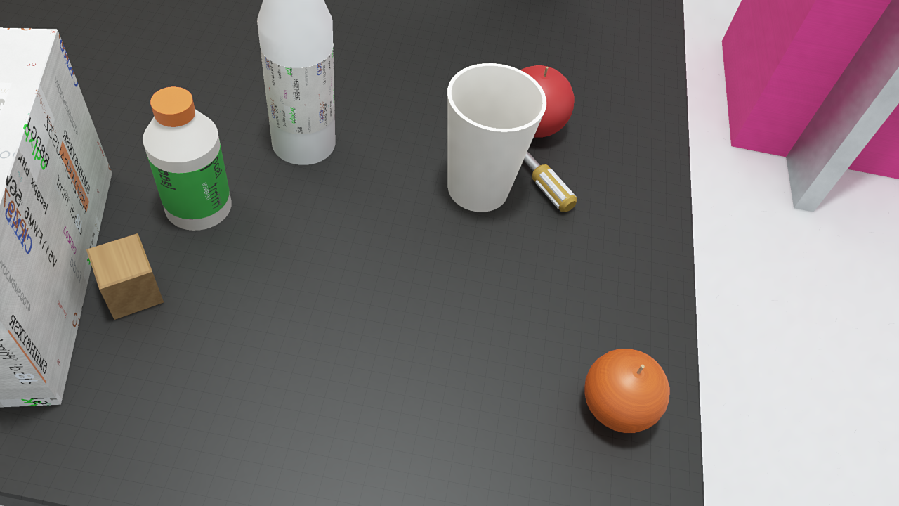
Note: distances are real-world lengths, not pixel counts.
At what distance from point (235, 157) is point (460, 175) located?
0.702ft

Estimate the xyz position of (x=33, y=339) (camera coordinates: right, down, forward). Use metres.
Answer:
(-0.274, 0.057, 0.489)

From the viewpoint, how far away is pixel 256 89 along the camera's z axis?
2.456 ft

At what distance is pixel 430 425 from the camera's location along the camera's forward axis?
0.556m

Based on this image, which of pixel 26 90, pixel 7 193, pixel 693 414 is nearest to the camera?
pixel 7 193

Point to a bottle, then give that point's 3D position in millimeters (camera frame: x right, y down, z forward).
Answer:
(186, 161), at (-203, -70, 572)

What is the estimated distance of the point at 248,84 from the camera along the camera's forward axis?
29.59 inches

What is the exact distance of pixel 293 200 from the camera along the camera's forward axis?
0.669 m

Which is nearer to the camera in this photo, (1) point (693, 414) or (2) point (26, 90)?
(2) point (26, 90)

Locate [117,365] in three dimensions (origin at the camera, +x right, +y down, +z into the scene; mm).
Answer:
(-249, 85, 557)

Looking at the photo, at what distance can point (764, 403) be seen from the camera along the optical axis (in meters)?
1.289

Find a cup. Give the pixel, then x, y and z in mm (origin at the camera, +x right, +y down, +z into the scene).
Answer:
(485,148), at (29, -85, 605)

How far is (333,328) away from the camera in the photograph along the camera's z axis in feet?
1.955

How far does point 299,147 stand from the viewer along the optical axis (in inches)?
26.63

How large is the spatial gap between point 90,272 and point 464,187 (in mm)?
318

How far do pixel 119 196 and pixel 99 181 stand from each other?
2.6 cm

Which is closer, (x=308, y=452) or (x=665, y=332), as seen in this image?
(x=308, y=452)

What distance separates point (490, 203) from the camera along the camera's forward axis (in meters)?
0.675

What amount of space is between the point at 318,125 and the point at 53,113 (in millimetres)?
213
